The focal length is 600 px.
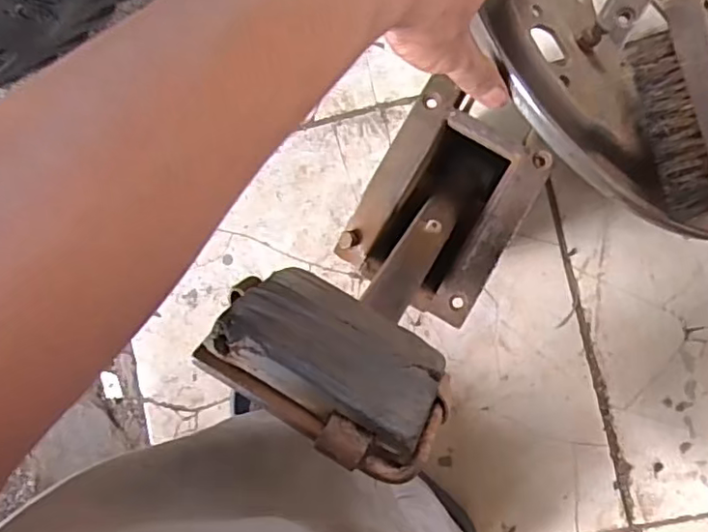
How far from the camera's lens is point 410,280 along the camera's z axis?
0.35 meters

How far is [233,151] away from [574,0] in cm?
29.8

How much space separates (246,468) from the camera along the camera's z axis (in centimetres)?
27.4

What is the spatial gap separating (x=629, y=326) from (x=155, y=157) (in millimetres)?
459

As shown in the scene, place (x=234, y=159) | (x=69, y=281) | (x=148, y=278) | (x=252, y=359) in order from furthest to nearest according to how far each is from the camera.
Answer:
(x=252, y=359)
(x=234, y=159)
(x=148, y=278)
(x=69, y=281)

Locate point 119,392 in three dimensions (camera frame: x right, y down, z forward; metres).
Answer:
(-0.223, 0.119, 0.572)

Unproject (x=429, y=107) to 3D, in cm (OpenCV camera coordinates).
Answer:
(5.0, -10.5, 40.3)

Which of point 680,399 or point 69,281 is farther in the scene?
point 680,399

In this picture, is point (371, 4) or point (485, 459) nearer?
point (371, 4)

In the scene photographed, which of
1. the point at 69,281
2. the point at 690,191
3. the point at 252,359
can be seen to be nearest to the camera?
the point at 69,281

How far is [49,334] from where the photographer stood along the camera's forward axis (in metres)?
0.14

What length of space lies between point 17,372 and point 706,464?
1.789ft

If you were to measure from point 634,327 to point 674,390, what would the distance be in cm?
6.1

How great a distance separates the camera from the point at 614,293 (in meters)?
0.52

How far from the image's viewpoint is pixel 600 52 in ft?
1.23

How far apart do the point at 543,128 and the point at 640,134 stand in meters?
0.07

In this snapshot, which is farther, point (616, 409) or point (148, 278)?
point (616, 409)

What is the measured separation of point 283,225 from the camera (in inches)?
21.83

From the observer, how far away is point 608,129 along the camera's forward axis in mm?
350

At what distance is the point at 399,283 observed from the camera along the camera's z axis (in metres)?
0.34

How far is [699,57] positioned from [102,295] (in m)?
0.32

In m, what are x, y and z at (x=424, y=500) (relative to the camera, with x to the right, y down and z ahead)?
(0.051, 0.169, 0.435)

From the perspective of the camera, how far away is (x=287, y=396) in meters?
0.21
